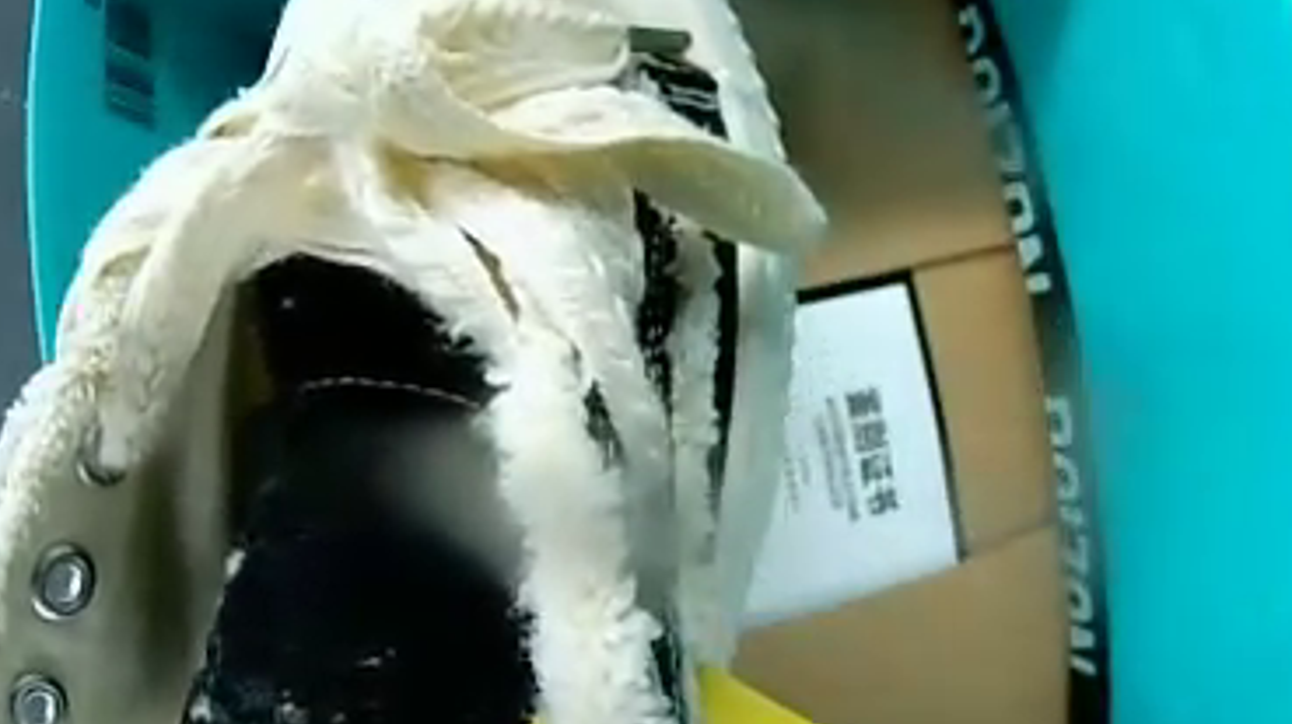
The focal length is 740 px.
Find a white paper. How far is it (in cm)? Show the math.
Position in the image: (863, 519)
Edges: (809, 302), (855, 596)
Size in the image = sqrt((855 - 809)^2 + (596 - 302)^2) = 298 px
Actual size: about 11.0 cm
Depth = focal length * actual size / size in the image = 740 * 11.0 / 298 = 27.3 cm
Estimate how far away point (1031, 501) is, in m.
0.266
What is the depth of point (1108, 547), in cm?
23.6
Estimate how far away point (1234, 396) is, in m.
0.169
